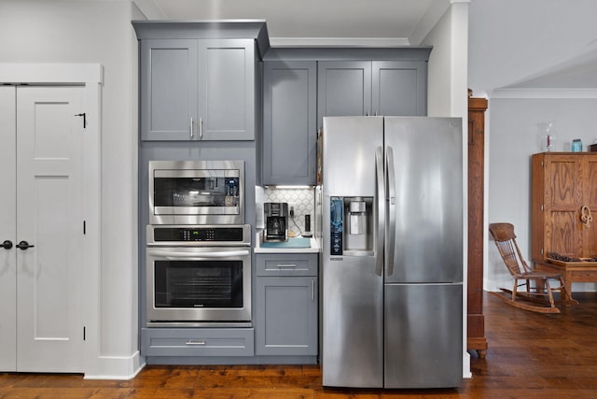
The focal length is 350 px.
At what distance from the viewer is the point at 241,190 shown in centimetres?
273

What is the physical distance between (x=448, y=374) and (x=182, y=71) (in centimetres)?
291

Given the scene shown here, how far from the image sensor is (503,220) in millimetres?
5145

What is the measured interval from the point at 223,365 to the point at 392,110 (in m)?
2.58

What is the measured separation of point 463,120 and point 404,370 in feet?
5.92

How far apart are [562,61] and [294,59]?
3145 mm

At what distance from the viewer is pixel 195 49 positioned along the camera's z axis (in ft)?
8.94

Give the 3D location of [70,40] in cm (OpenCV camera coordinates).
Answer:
(-168, -117, 260)

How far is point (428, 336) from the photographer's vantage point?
2.39 metres

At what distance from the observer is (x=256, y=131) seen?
284 centimetres

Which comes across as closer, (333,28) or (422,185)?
(422,185)

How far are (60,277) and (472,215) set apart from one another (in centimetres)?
325

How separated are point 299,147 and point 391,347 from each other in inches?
69.4

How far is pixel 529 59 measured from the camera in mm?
3932

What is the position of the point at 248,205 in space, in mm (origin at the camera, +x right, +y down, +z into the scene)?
(-391, 44, 2768)

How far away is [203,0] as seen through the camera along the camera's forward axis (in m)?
2.82

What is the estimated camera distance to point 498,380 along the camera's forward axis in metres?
2.62

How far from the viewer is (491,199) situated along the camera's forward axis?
5148 mm

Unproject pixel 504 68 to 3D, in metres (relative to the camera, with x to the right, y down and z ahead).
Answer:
(2.45, -1.55, 4.21)

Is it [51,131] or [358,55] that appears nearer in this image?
[51,131]

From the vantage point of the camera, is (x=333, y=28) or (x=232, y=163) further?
(x=333, y=28)
